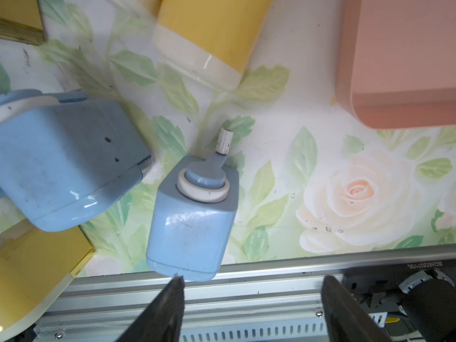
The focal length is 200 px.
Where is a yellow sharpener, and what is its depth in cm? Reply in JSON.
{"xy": [26, 262], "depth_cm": 16.3}
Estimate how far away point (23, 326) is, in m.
0.156
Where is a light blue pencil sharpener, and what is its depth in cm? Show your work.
Position in the image: (197, 197)
Endpoints: (156, 195), (236, 209)
Apparent size = √((236 - 156)² + (209 - 195)²) = 81 px
Physical size ≈ 5.0 cm
Depth = focal length × physical size / apparent size = 200 × 5.0 / 81 = 12.3 cm
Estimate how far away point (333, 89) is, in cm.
17.7
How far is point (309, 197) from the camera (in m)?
0.215
